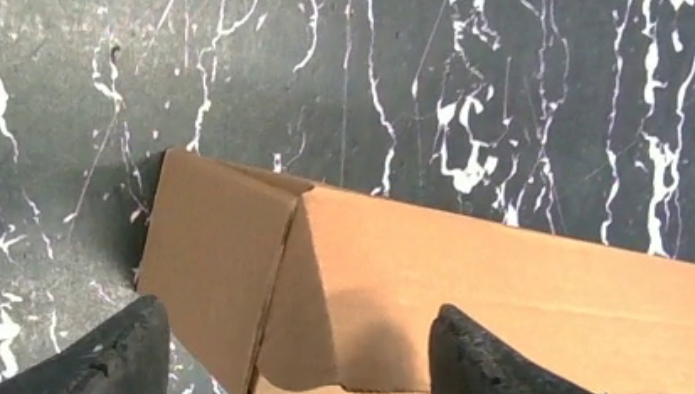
Q1. Which is nearer to us in this shot, the spot at (x=487, y=19) or the spot at (x=142, y=42)?
A1. The spot at (x=142, y=42).

Q2. Q: distance between the spot at (x=519, y=374) and the spot at (x=443, y=19)? In inches, please.
A2. 8.5 in.

Q3. i need the depth for the spot at (x=519, y=374)
In inches, please.
A3. 4.0 in.

Q4. Find the distance between the spot at (x=325, y=49) and the spot at (x=9, y=147). In inches, please.
A4. 4.5 in.

